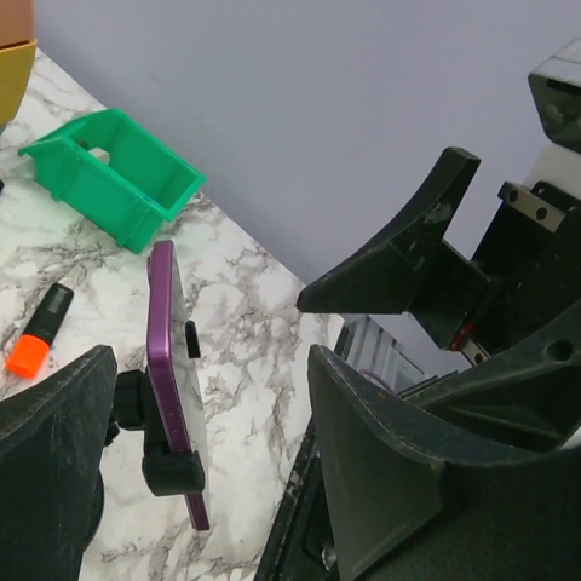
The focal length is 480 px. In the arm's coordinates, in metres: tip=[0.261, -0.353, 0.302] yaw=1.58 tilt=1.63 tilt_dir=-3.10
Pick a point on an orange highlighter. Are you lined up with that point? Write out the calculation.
Orange highlighter: pixel (28, 356)
Going straight down, the gripper lands at: (173, 394)
Error right in the picture ≈ -0.032 m
Error up in the picture ≈ 0.154 m
Picture right, in the arm's axes = (cos(yaw), sin(yaw)) = (cos(1.58), sin(1.58)) = (-0.009, 1.000)
Picture up, in the arm's axes = (-sin(yaw), cos(yaw)) = (-1.000, -0.009)
Move = error right * picture right + error up * picture up = -0.032 * (-0.009, 1.000) + 0.154 * (-1.000, -0.009) = (-0.154, -0.033) m
Target = tip + move = (0.261, -0.353) + (-0.154, -0.033) = (0.107, -0.386) m
Distance to move = sqrt((-0.154)^2 + (-0.033)^2) = 0.157 m
Lined up (within 0.02 m)? 0.157 >= 0.02, so no
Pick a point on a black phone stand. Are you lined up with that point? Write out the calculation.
Black phone stand: pixel (171, 472)
Going straight down, the gripper lands at: (173, 394)
Error right in the picture ≈ 0.022 m
Error up in the picture ≈ -0.006 m
Picture right, in the arm's axes = (cos(yaw), sin(yaw)) = (cos(1.58), sin(1.58)) = (-0.009, 1.000)
Picture up, in the arm's axes = (-sin(yaw), cos(yaw)) = (-1.000, -0.009)
Move = error right * picture right + error up * picture up = 0.022 * (-0.009, 1.000) + (-0.006) * (-1.000, -0.009) = (0.006, 0.022) m
Target = tip + move = (0.261, -0.353) + (0.006, 0.022) = (0.267, -0.331) m
Distance to move = sqrt(0.006^2 + 0.022^2) = 0.023 m
Lined up (within 0.02 m)? 0.023 >= 0.02, so no
